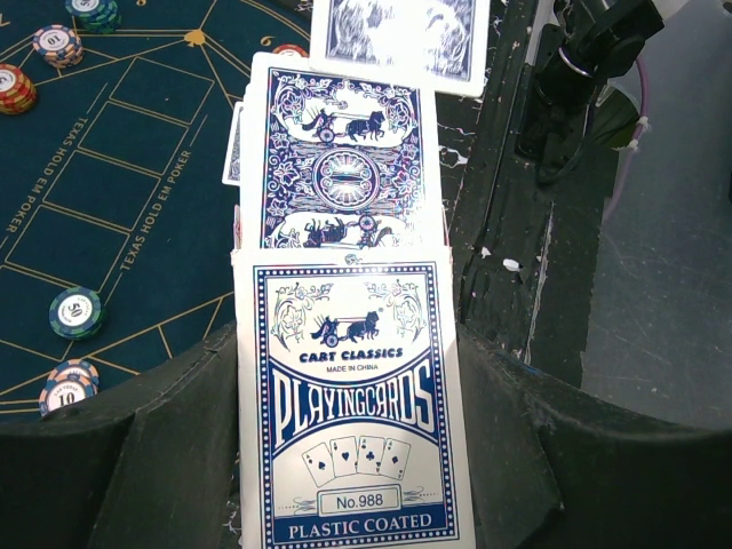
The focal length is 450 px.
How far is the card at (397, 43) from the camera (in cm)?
16.0
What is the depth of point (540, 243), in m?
0.458
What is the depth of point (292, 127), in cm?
13.9
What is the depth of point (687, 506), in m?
0.030
